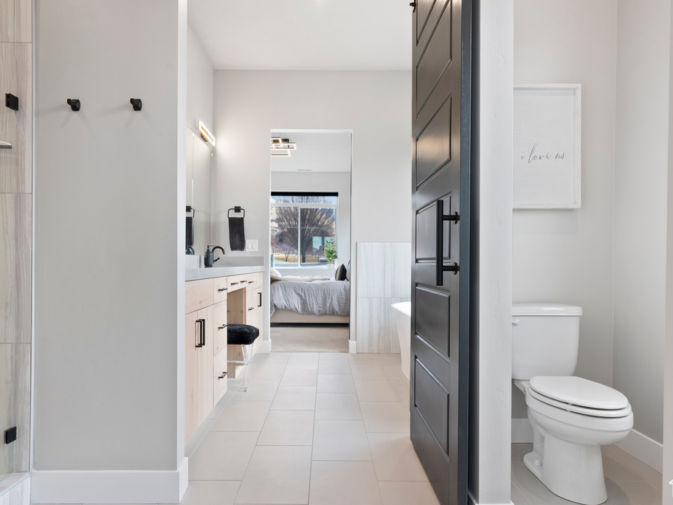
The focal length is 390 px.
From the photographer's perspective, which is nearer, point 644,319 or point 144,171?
point 144,171

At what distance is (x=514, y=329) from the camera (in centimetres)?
192

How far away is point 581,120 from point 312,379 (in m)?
2.49

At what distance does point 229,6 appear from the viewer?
9.83ft

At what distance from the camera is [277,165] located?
7.79 m

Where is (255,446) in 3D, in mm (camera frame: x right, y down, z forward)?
(-414, 990, 1966)

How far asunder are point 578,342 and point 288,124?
126 inches

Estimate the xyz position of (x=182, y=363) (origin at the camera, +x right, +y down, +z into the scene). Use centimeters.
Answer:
(-63, 46, 157)

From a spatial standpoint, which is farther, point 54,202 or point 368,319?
point 368,319

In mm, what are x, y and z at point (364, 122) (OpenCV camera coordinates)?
(295, -1361, 4083)

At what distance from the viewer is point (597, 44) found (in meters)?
2.10

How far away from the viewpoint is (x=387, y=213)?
4.10 m

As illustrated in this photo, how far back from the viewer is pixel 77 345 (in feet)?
4.89

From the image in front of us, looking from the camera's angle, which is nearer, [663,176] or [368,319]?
[663,176]

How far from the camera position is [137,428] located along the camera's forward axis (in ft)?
4.91

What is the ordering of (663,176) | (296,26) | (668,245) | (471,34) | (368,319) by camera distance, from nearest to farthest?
(668,245) < (471,34) < (663,176) < (296,26) < (368,319)

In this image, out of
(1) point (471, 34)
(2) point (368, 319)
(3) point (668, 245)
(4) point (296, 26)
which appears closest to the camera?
(3) point (668, 245)

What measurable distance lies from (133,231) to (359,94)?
317cm

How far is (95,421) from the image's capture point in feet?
4.88

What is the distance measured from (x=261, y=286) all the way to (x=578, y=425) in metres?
3.00

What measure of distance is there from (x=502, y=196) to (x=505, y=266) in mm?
243

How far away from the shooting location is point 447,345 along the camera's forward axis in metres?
1.44

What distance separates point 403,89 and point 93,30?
3.17 meters
